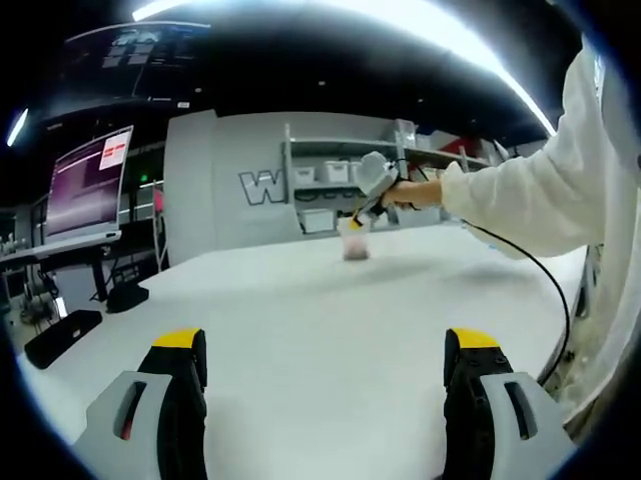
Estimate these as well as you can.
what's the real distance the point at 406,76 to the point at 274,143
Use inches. They're about 86.9 in apart.
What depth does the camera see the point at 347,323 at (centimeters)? It's roughly 21.0 cm from the lens.
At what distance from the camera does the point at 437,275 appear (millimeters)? It's 323 mm away.
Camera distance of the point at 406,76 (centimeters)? Its depth is about 222.1 cm.
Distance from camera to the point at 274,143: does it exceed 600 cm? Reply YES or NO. NO
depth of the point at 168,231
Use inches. Its depth is about 87.0 in.
